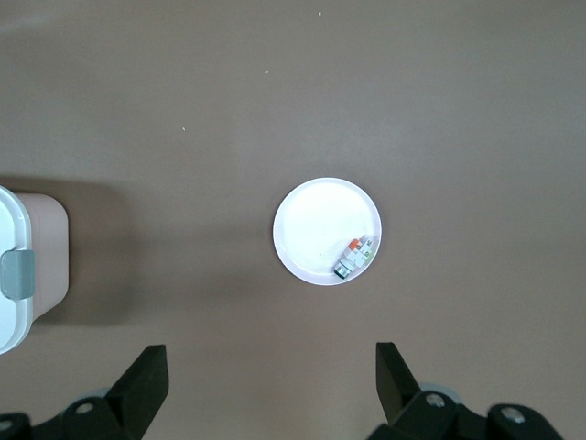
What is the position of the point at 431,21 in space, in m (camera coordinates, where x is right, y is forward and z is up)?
(0.228, 0.585, 0.333)

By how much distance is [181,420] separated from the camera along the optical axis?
2.134 ft

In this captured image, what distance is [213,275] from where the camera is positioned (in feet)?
2.045

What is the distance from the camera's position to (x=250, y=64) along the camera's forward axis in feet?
1.926

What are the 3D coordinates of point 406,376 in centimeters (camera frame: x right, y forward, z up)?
(3.8, 11.9, -5.2)

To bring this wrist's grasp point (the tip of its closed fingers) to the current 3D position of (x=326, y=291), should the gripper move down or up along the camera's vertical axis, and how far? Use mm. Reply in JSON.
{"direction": "down", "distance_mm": 65}

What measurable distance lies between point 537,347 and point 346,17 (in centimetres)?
68.0

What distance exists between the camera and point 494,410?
0.098 m

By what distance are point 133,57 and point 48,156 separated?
0.723ft

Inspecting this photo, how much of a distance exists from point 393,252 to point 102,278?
20.27 inches

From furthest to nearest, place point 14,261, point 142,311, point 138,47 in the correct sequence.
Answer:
point 142,311, point 138,47, point 14,261

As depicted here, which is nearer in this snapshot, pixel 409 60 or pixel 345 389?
pixel 409 60

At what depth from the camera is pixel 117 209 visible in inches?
23.93

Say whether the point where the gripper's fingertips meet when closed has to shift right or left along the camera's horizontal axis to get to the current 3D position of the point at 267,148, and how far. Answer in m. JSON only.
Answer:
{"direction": "left", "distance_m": 0.035}

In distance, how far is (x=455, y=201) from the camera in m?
0.618

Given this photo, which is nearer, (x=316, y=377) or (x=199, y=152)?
(x=199, y=152)

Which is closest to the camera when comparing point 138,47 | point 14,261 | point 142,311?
point 14,261

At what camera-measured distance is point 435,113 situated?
0.601m

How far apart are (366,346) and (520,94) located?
513 millimetres

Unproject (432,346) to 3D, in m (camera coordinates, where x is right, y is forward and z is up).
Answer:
(0.252, 0.645, -0.228)

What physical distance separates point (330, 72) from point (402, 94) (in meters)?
0.128

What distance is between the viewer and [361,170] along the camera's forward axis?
609 mm

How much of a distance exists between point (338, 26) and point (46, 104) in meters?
0.505

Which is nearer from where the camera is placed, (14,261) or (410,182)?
(14,261)

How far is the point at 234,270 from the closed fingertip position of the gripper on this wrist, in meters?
0.470

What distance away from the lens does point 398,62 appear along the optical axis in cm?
59.1

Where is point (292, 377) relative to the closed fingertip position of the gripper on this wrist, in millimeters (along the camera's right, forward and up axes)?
(6, 482, -225)
